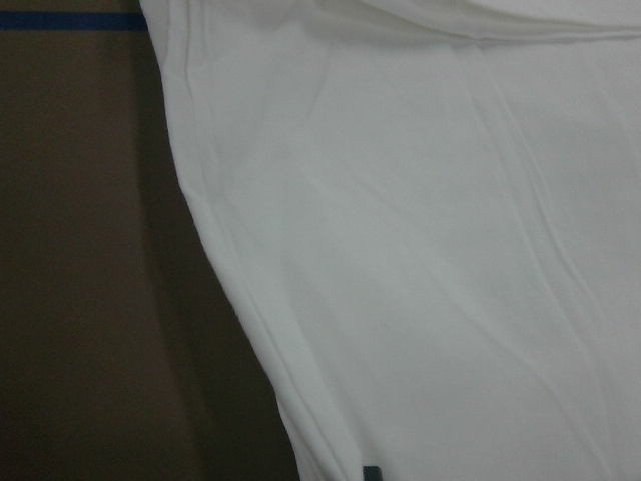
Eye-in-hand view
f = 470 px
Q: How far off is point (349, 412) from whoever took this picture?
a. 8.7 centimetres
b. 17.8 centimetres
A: b
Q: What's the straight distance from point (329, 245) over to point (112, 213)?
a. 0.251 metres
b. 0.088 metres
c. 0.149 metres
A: b
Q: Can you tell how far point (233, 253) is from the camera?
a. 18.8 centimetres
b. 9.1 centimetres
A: a
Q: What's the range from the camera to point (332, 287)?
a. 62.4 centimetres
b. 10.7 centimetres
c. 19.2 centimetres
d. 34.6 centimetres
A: c
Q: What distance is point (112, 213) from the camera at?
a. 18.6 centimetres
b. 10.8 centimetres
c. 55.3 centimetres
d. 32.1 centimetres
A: a
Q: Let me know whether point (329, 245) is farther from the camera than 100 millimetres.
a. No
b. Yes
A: b
